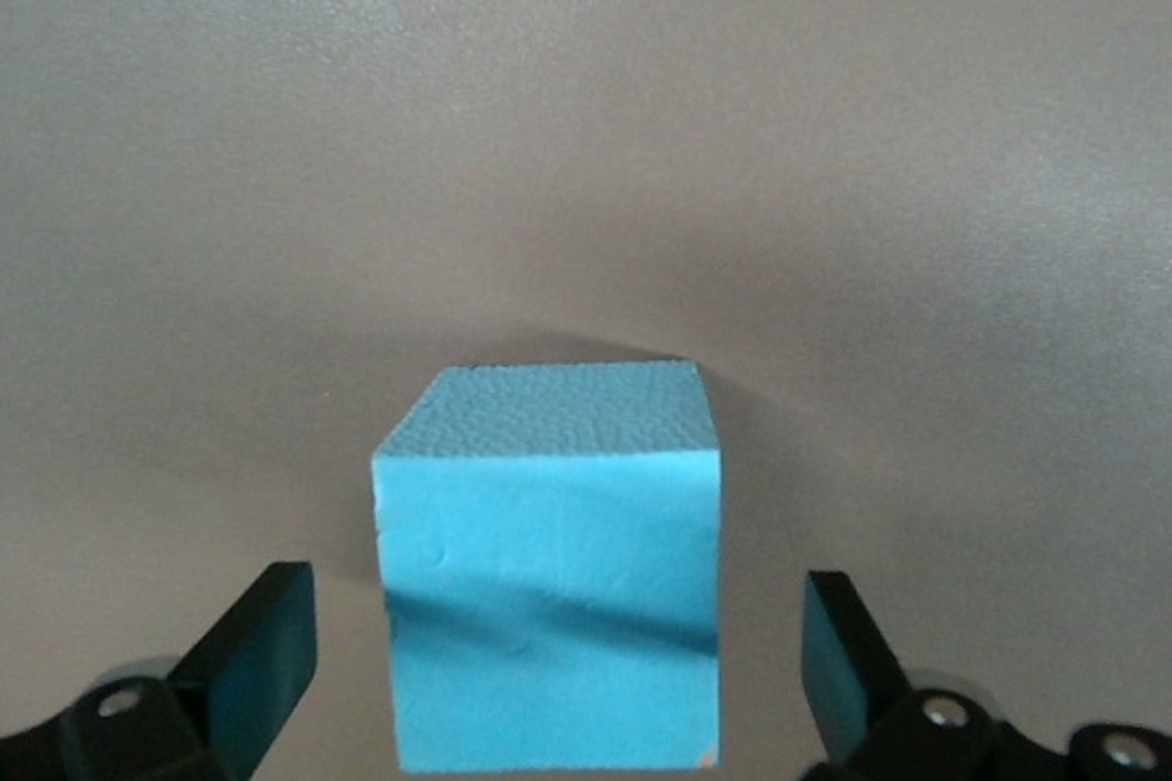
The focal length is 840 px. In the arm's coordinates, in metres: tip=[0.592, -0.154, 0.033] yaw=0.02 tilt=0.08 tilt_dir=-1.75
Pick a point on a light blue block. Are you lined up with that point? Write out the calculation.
Light blue block: pixel (554, 580)
Going straight down, the gripper lands at: (559, 611)
Error right in the image ≈ 0.001 m
Error up in the image ≈ 0.018 m
Image right, in the arm's axes = (cos(yaw), sin(yaw)) = (cos(0.02), sin(0.02)) = (1.000, 0.020)
Image up, in the arm's axes = (-sin(yaw), cos(yaw)) = (-0.020, 1.000)
Move = error right × image right + error up × image up = 0.001 × (1.000, 0.020) + 0.018 × (-0.020, 1.000) = (0.001, 0.018) m
New position = tip + move = (0.592, -0.154) + (0.001, 0.018) = (0.593, -0.136) m
Length of the move = √(0.001² + 0.018²) = 0.018 m
Lined up (within 0.02 m)? 0.018 < 0.02, so yes
